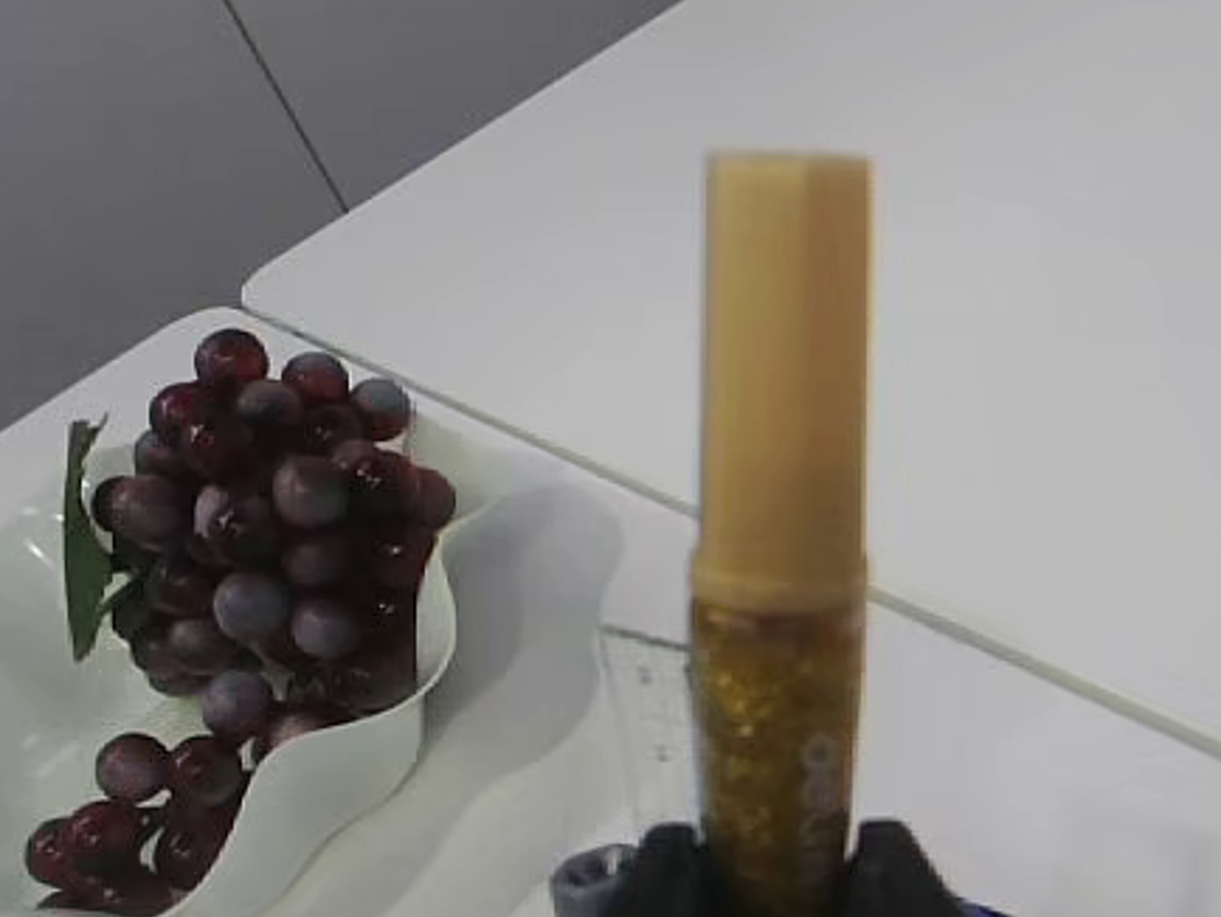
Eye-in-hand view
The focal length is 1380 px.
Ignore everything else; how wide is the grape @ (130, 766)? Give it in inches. About 0.7in
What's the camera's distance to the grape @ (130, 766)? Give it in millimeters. About 362mm
